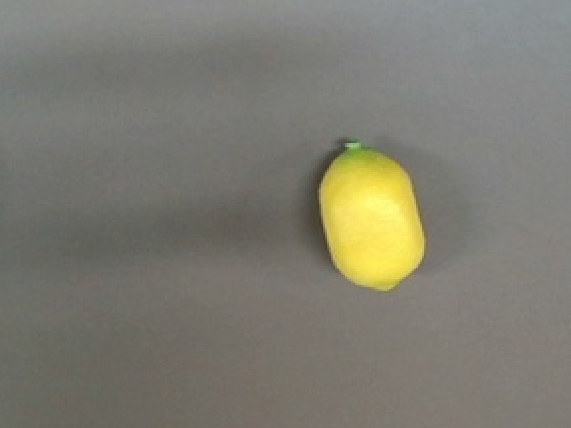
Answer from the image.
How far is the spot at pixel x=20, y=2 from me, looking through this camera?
18.7 inches
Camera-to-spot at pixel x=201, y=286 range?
20.6 inches
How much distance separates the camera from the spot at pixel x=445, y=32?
18.1 inches
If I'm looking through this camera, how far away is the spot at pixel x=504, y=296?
20.0 inches
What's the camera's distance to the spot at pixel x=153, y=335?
21.1 inches
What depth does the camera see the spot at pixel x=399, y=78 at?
18.5 inches
